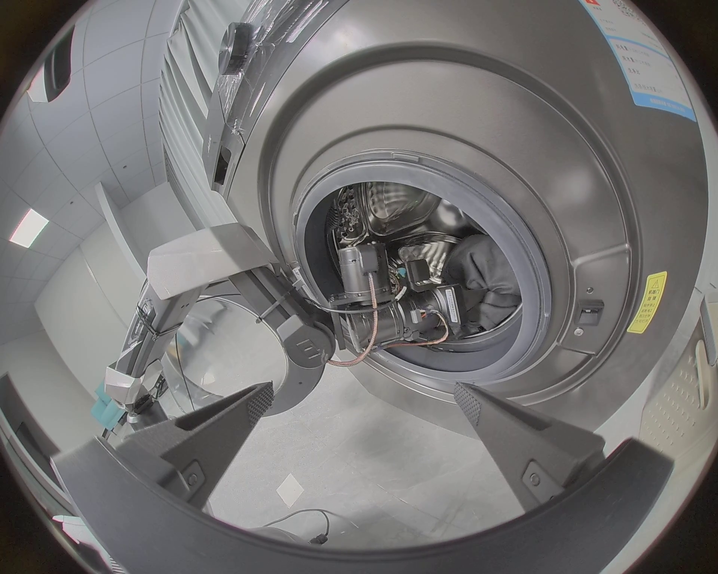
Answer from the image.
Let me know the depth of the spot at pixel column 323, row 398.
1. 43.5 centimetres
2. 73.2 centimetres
2
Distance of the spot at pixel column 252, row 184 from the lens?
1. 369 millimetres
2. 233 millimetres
2
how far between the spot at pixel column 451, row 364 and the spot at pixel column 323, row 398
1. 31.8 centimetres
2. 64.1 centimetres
2
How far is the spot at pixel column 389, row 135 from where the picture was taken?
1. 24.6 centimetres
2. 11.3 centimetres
2
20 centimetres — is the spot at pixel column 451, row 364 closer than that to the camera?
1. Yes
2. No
2
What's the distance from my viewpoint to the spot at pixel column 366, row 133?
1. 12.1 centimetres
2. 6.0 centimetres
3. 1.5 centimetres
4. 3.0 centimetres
1
